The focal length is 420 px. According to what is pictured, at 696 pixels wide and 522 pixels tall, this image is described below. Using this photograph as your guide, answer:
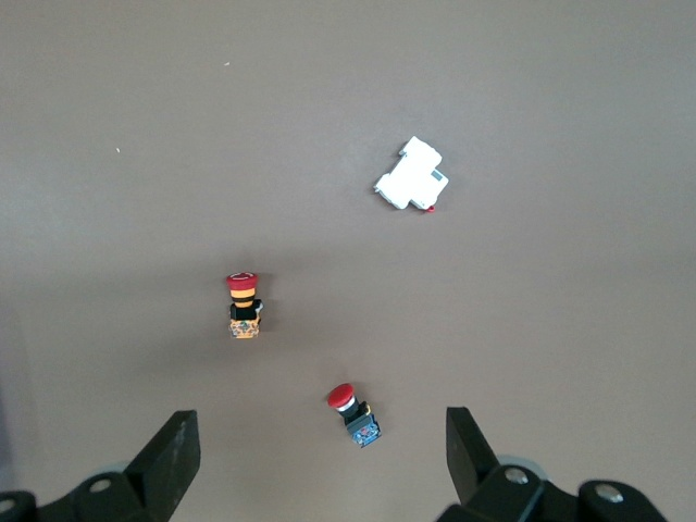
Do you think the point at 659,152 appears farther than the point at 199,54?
Yes

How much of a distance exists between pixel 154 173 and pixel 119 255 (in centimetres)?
11.2

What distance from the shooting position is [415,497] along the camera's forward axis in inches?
23.35

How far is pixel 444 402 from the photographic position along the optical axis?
57.3cm

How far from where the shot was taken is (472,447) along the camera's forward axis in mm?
120

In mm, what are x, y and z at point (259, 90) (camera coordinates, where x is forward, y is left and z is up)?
(503, 109, 206)

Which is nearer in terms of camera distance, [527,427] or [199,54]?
[199,54]

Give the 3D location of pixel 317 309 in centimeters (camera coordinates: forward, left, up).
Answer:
(54.5, 4.3, -6.0)

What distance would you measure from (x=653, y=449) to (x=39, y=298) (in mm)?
860

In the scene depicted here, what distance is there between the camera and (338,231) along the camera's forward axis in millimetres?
532

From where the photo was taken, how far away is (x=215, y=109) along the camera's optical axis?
503 millimetres

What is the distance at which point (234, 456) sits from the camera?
569 millimetres

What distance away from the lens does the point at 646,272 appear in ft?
1.839

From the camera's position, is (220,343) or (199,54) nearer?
(199,54)

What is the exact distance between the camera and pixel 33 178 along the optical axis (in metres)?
0.503

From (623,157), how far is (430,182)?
0.264m

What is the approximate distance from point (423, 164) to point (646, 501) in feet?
1.417
